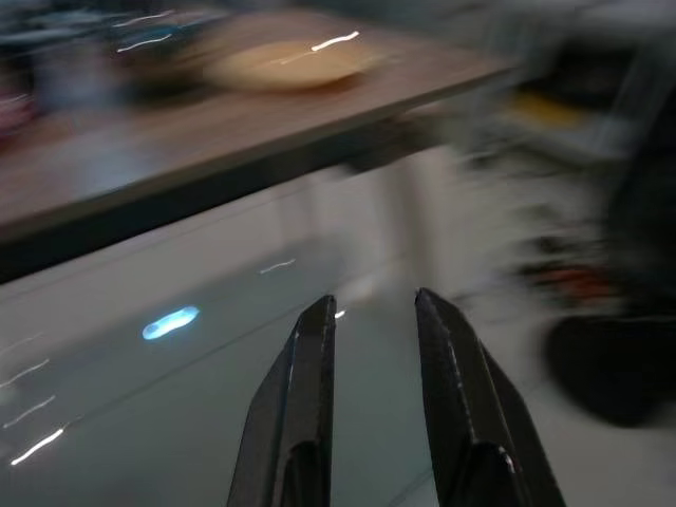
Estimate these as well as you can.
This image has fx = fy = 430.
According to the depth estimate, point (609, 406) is 91.1 cm from the camera.
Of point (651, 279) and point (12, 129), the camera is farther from point (651, 279).
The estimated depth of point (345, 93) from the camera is 49.1 cm.
